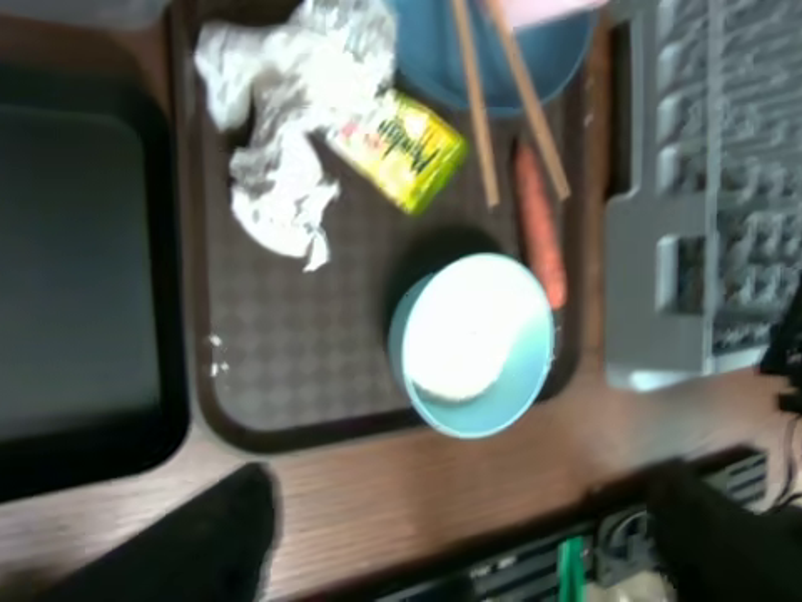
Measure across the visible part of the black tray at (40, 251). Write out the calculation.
Physical span ≈ 20.0 cm
Edge pixels: (56, 74), (56, 489)
Span in the image = 489 − 74 = 415 px
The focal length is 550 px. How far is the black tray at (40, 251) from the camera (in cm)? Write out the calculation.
Distance from the camera = focal length × physical span ÷ span in the image = 550 × 20.0 ÷ 415 = 26.5 cm
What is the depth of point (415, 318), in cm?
36.3
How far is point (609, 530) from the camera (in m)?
0.47
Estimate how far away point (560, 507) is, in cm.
47.5
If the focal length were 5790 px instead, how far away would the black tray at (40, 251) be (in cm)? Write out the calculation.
Distance from the camera = focal length × physical span ÷ span in the image = 5790 × 20.0 ÷ 415 = 279.0 cm
